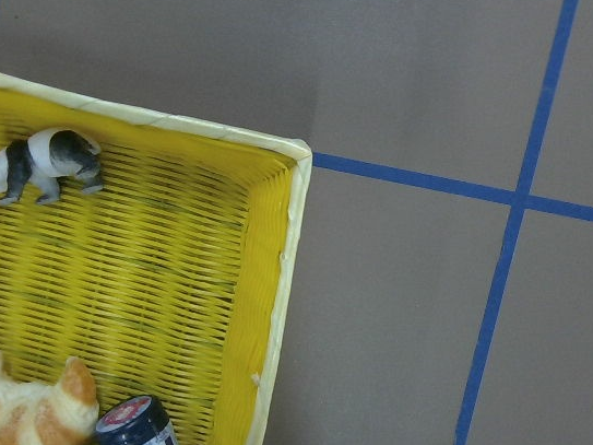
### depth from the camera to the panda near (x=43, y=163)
0.339 metres

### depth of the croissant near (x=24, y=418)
0.341 metres

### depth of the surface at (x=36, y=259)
0.371 metres

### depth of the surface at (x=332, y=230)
0.374 metres

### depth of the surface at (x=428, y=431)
0.383 metres

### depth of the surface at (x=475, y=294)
0.376 metres

